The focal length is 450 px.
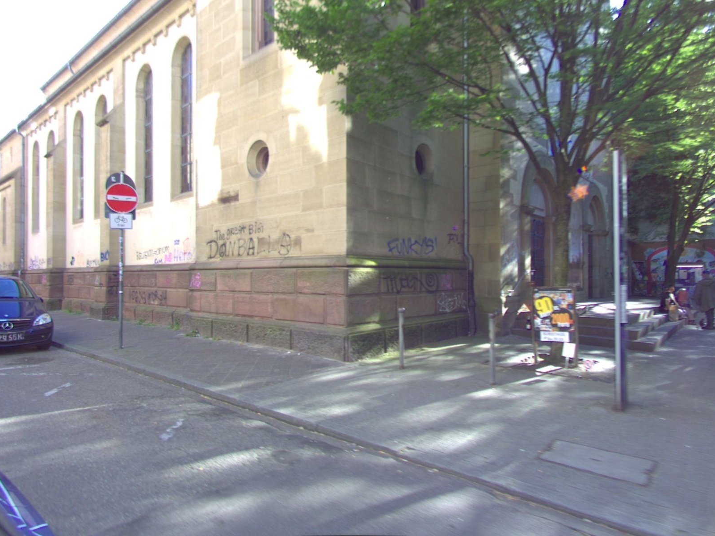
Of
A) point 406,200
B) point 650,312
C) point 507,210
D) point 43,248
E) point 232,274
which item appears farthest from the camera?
point 43,248

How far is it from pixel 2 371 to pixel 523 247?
11.1m

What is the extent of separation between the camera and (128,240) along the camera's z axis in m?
14.6

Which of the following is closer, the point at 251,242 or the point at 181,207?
the point at 251,242

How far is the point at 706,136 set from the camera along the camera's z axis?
8.00 metres

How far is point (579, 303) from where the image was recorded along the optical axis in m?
7.08

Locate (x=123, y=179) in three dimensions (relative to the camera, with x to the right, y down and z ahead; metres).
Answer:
(-7.82, -2.88, 14.85)

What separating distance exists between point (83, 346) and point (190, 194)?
15.5 feet

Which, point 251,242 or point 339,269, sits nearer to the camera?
point 339,269

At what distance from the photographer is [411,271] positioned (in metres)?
8.87

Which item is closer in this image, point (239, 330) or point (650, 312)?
point (239, 330)

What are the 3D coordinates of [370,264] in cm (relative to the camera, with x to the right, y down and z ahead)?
(23, -6, 788)

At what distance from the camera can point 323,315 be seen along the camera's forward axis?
7.73 m

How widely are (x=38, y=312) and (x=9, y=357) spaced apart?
3.30 ft

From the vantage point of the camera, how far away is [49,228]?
61.4 ft

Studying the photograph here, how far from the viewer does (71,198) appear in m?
18.3

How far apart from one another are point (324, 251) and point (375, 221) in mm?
1091

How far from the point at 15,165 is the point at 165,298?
18396 millimetres

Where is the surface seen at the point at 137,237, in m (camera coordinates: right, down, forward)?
(-7.00, -0.94, 14.15)

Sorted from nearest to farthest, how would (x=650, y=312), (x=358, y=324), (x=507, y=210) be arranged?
(x=358, y=324) < (x=507, y=210) < (x=650, y=312)

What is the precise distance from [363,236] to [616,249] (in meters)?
4.14

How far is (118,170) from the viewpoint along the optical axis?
1472cm

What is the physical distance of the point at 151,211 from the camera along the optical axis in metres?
13.6
